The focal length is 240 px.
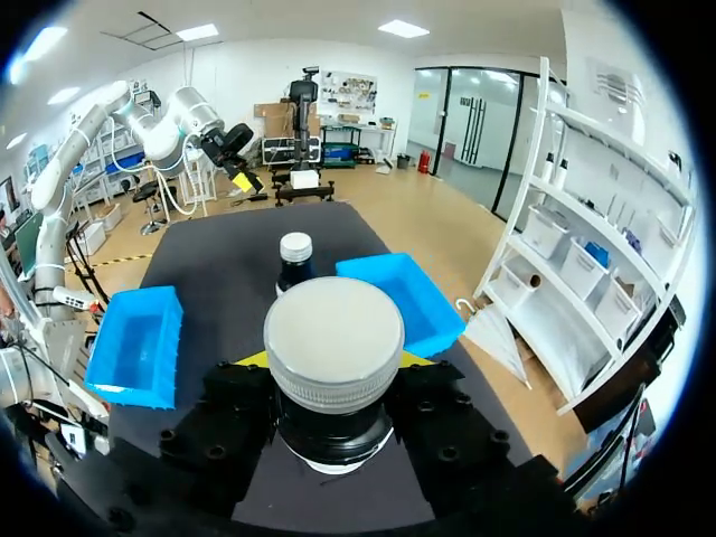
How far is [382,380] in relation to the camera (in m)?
0.07

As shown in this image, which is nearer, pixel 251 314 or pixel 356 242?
pixel 251 314

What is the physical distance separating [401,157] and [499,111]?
2.20 metres

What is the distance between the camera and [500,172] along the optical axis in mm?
2827

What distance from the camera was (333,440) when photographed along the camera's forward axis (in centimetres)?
7.5

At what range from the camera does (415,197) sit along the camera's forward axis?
312.1 cm

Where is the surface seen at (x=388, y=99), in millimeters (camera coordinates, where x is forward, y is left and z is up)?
(3956, -897, 3338)

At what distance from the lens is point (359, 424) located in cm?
7.5

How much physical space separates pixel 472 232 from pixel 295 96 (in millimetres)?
2516

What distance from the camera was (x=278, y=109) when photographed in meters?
3.25

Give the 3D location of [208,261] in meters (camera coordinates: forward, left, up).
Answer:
(0.542, 0.353, 0.002)

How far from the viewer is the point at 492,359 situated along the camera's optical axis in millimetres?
1146

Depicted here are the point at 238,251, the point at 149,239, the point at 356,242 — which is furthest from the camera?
the point at 149,239

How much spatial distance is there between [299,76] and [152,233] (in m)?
3.48

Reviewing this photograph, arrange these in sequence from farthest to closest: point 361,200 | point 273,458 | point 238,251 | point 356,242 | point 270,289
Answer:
point 361,200
point 356,242
point 238,251
point 270,289
point 273,458

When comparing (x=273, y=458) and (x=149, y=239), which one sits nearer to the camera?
(x=273, y=458)

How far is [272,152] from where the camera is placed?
10.935ft

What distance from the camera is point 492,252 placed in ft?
7.17

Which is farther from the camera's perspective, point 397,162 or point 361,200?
point 397,162

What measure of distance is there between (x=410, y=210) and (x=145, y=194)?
305.0cm

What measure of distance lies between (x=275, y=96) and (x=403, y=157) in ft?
8.78

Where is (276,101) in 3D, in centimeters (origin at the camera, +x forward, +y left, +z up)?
(335.1, 119.8, 283.6)

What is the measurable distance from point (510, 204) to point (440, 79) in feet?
8.94
